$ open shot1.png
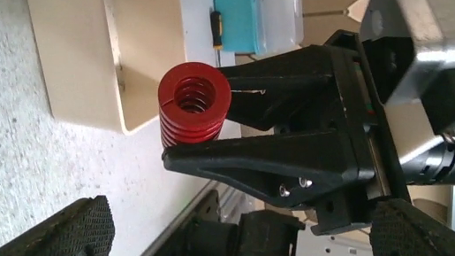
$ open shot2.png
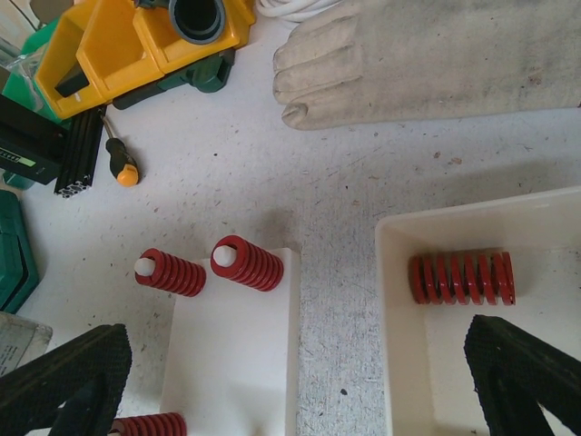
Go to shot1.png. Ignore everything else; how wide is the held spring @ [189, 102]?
2.6 centimetres
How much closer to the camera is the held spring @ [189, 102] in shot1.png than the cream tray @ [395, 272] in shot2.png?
4.9 centimetres
